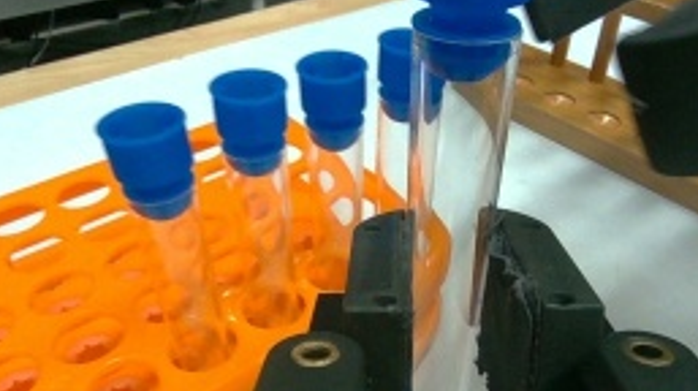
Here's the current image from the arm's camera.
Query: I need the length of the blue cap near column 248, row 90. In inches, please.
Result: 0.9
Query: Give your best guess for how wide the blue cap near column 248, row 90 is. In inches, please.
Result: 0.6
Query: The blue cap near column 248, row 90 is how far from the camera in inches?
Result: 4.9
